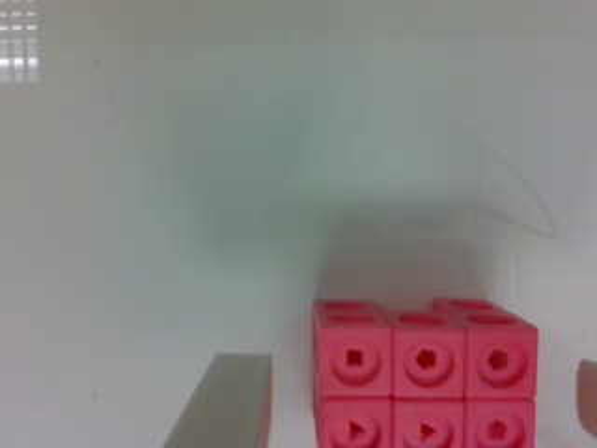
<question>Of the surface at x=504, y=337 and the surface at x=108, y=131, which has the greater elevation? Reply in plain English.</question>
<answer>The surface at x=504, y=337 is higher.</answer>
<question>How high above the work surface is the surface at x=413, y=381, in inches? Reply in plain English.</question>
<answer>Its height is 1.3 inches.</answer>
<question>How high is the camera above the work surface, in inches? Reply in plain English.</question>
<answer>The camera is at 7.5 inches.</answer>
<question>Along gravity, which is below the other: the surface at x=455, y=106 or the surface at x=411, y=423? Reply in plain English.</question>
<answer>The surface at x=455, y=106 is lower.</answer>
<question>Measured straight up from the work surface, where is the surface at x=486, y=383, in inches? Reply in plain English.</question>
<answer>Its height is 1.4 inches.</answer>
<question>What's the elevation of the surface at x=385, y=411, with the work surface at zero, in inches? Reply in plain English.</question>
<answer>It's 1.4 inches up.</answer>
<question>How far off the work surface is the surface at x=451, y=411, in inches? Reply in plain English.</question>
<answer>It's 1.4 inches up.</answer>
